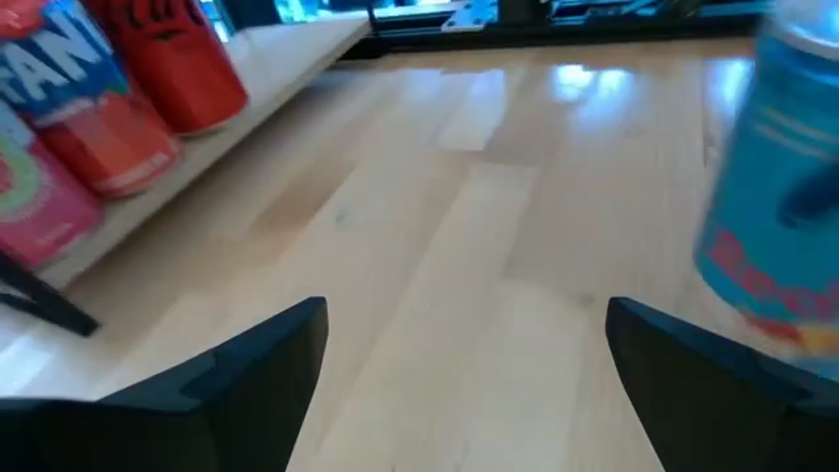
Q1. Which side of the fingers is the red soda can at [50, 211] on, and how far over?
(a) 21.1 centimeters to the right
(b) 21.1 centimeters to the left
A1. (b)

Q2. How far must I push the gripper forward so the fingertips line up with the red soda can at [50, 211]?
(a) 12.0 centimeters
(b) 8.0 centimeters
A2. (a)

